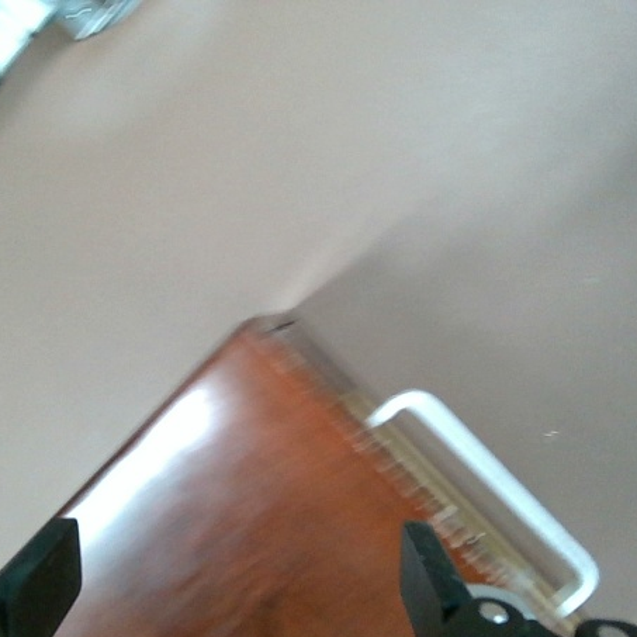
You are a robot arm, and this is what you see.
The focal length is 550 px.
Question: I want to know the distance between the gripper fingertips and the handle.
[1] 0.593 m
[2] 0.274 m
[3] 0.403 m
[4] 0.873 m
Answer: 3

